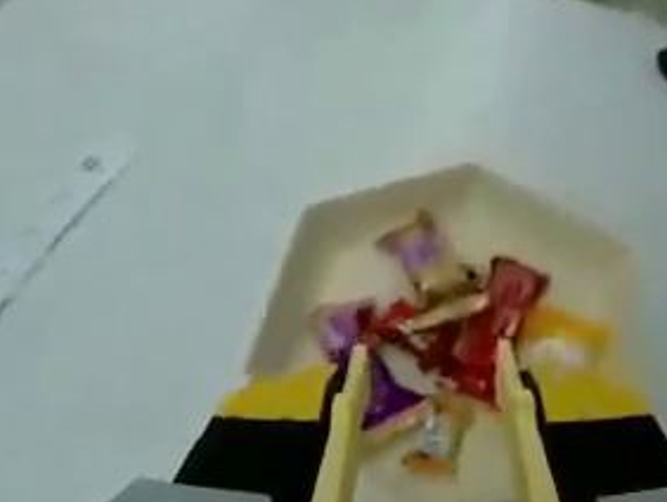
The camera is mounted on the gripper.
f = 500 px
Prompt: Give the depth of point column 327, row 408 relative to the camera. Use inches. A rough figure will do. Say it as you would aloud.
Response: Four inches.

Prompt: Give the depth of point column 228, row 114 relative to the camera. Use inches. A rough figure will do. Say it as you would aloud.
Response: Sixteen inches.

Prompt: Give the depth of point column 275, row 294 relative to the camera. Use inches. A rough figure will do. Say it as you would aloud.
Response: Eleven inches.

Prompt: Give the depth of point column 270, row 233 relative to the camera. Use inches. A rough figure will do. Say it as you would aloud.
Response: Thirteen inches.

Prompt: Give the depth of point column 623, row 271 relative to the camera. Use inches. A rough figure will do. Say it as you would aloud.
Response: Ten inches.

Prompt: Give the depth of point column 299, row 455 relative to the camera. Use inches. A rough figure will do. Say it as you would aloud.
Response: Three inches.

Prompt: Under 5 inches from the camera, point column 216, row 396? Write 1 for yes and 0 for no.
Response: 0

